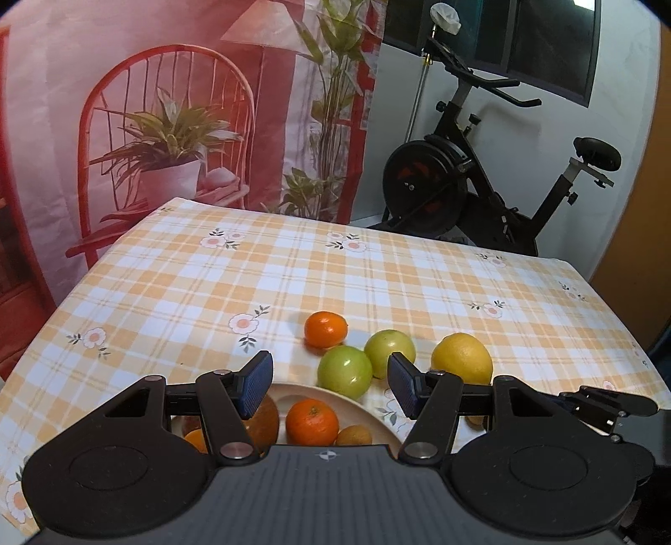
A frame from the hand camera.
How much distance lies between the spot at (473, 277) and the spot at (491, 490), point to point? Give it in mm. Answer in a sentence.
The vector from the spot at (473, 277) to the spot at (491, 490) has a length of 455mm.
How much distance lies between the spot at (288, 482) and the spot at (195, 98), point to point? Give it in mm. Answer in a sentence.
The vector from the spot at (288, 482) to the spot at (195, 98) has a length of 652mm.
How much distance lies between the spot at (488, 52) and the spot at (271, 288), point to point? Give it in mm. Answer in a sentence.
The vector from the spot at (488, 52) to the spot at (271, 288) has a length of 1758mm.
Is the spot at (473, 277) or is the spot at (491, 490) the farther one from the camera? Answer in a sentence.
Of the spot at (473, 277) and the spot at (491, 490), the camera is farther from the spot at (473, 277).
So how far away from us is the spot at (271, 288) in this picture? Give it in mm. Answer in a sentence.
The spot at (271, 288) is at a depth of 367mm.
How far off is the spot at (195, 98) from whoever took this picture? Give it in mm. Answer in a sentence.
The z-distance from the camera to the spot at (195, 98) is 497mm.
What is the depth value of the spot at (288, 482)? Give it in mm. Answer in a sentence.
The distance from the camera to the spot at (288, 482) is 51mm.
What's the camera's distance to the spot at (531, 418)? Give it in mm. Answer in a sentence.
The range from the camera to the spot at (531, 418) is 63mm.
